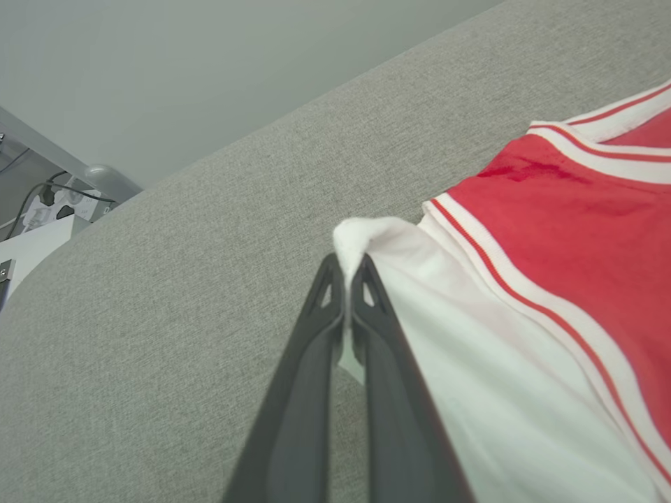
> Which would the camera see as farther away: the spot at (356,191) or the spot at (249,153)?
The spot at (249,153).
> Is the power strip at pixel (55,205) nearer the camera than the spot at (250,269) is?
Nope.
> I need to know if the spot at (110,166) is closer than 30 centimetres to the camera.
Nope.
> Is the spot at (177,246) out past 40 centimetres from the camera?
Nope.
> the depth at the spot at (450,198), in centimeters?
~18.0 centimetres.
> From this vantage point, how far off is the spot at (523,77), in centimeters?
~21.3 centimetres.
